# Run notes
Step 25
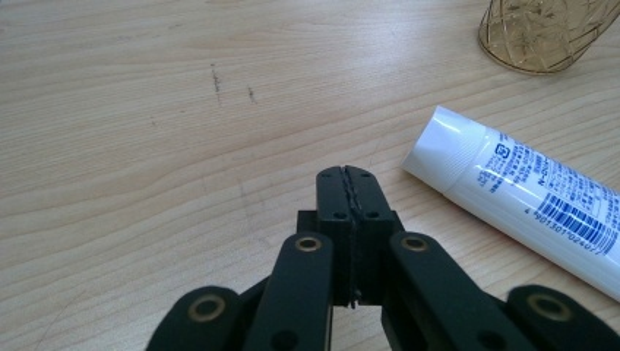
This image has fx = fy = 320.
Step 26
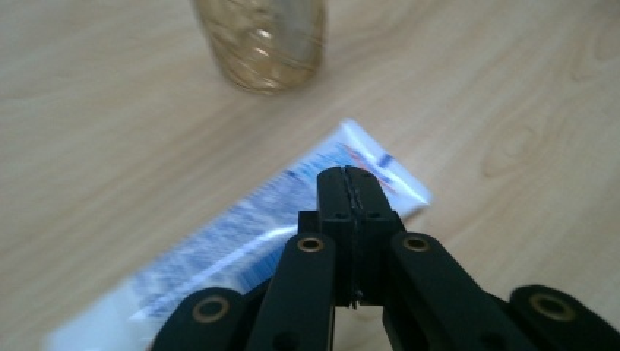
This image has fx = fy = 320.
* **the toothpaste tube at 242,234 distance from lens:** 15.4 cm
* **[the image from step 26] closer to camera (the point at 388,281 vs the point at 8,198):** The point at 388,281
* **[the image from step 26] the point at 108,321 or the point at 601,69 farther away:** The point at 601,69
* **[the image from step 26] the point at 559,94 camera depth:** 19.1 cm
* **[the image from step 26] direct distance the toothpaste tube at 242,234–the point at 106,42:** 18.1 cm
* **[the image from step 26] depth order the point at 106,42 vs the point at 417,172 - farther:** The point at 106,42
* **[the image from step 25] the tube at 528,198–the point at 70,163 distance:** 23.5 cm
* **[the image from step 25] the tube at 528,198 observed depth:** 13.6 cm
